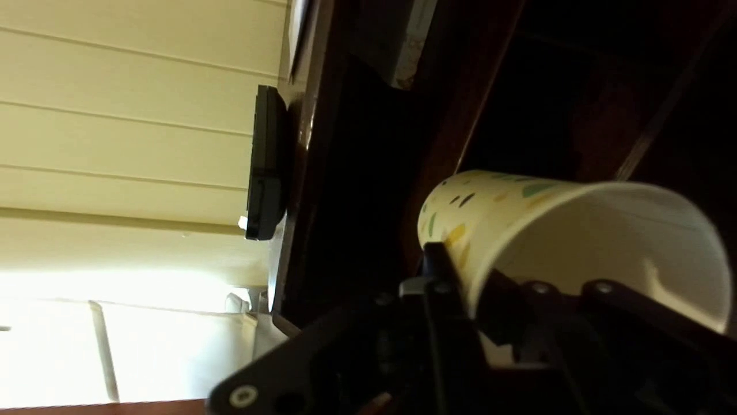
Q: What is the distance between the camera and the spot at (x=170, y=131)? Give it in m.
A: Looks like 0.511 m.
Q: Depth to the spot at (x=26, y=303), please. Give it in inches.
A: Its depth is about 22.8 in.
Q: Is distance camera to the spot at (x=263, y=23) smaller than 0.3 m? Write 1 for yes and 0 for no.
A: 0
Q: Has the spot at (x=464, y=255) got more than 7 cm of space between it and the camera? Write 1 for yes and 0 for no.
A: 1
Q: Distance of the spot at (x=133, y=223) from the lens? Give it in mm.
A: I'd estimate 565 mm.
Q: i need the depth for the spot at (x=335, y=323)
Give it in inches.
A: Its depth is about 4.2 in.
